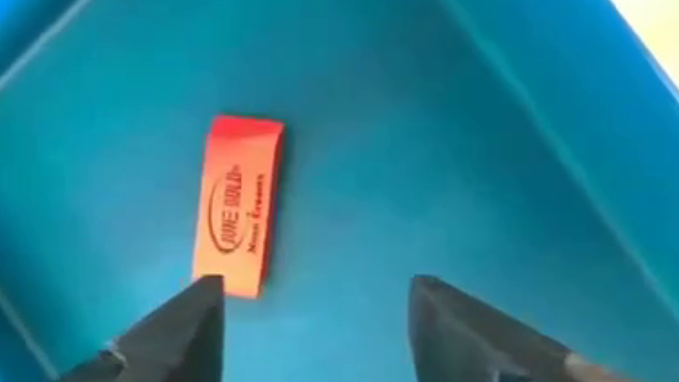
Query: From the camera's point of view, is the red eraser at <240, 206> more than 40 centimeters away? (yes/no)
Result: no
Query: Depth reading at the spot at pixel <285, 354>? Answer in a sentence.
Result: It's about 17.2 centimeters away.
Query: Tell me the distance from the camera to the spot at pixel <517, 249>. Answer in a sentence.
Result: It's roughly 16.0 centimeters from the lens.
Query: Depth reading at the spot at pixel <643, 345>? Answer in a sentence.
Result: The camera is 15.8 centimeters from the spot at pixel <643, 345>.
Query: Okay, the spot at pixel <317, 145> versus the spot at pixel <443, 330>: which one's closer to the camera? Tell me briefly.
Result: The spot at pixel <443, 330>.
Query: quick q: the spot at pixel <458, 2> under 7 centimeters from the cam? (yes/no)
Result: no
